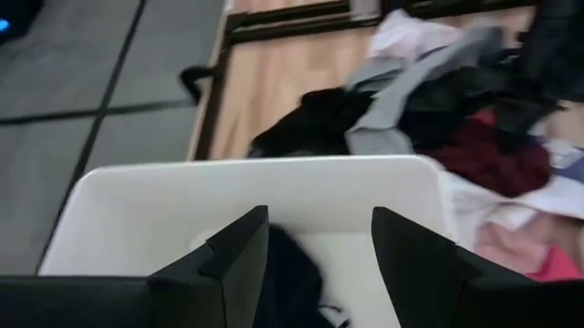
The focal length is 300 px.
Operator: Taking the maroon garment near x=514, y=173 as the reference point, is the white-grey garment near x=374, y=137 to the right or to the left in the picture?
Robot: left
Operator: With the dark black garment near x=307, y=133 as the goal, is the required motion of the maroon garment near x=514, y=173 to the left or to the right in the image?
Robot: left
